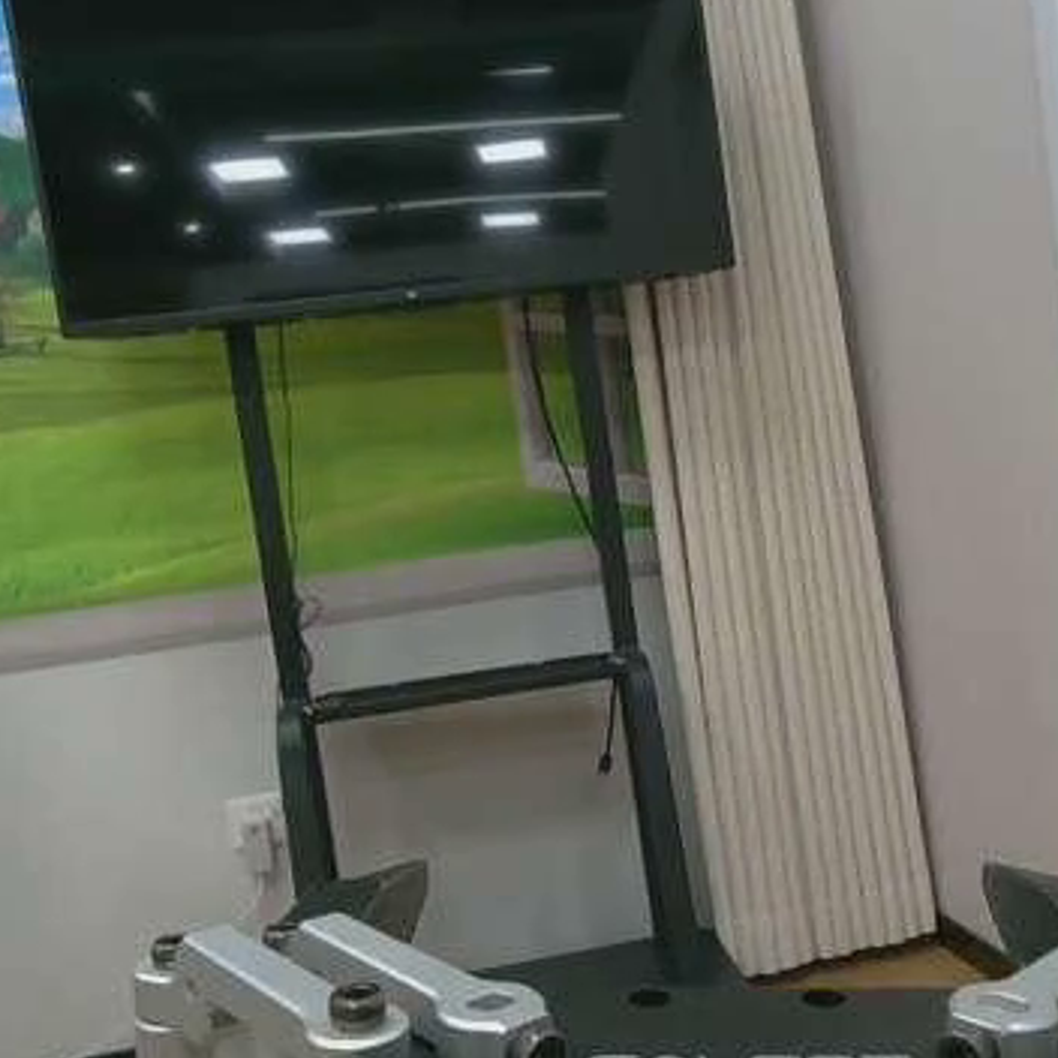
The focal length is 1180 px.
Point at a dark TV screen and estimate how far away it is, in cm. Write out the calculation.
Location: (365, 100)
Endpoints: (28, 131), (706, 58)
Apparent span = √((706 − 28)² + (131 − 58)²) = 682 px
Real span ≈ 95.3 cm
Depth = focal length × real span ÷ apparent span = 1180 × 95.3 ÷ 682 = 164.9 cm
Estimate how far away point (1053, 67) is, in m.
1.345
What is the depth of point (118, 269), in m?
1.614
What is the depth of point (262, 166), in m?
1.638
